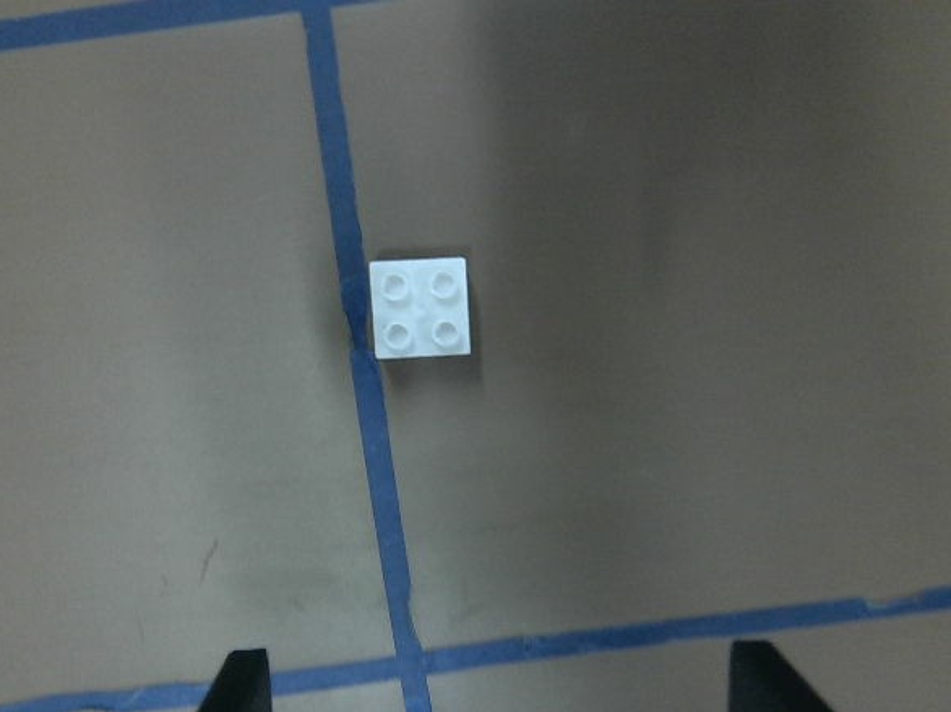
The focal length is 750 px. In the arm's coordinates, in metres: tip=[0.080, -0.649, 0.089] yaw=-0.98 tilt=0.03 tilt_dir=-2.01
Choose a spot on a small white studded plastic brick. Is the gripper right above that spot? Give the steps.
Small white studded plastic brick: at (419, 295)
Spot straight below the gripper: (466, 500)
Error right in the picture: about -0.015 m
Error up in the picture: about 0.076 m
Picture right, in the arm's axes = (cos(yaw), sin(yaw)) = (cos(-0.98), sin(-0.98)) = (0.557, -0.830)
Picture up, in the arm's axes = (-sin(yaw), cos(yaw)) = (0.830, 0.557)
Move = error right * picture right + error up * picture up = -0.015 * (0.557, -0.830) + 0.076 * (0.830, 0.557) = (0.055, 0.055) m
Goal = tip + move = (0.080, -0.649) + (0.055, 0.055) = (0.135, -0.594) m
Length of the move = sqrt(0.055^2 + 0.055^2) = 0.078 m
Lined up (within 0.02 m)? 0.078 >= 0.02, so no
